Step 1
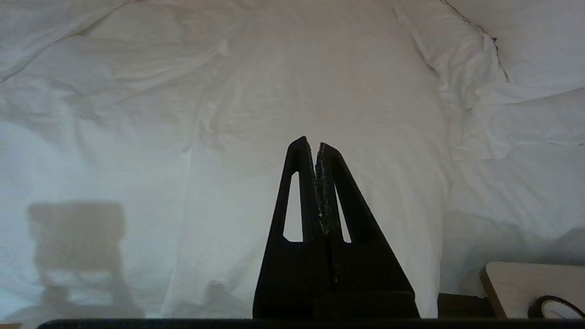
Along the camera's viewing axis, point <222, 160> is fifteen inches out.
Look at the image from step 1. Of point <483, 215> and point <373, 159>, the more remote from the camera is point <483, 215>.
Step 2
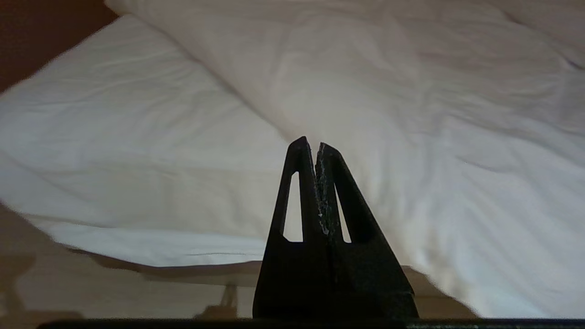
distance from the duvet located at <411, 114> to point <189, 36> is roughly eighteen inches
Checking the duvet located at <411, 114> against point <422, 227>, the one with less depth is point <422, 227>.
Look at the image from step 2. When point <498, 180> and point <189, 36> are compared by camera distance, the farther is point <189, 36>.
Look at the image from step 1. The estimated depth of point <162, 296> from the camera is seventeen inches.
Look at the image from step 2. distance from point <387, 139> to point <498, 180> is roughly seven inches
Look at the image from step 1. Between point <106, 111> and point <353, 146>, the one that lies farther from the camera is point <106, 111>.
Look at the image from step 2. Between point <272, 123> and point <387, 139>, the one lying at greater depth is point <272, 123>.
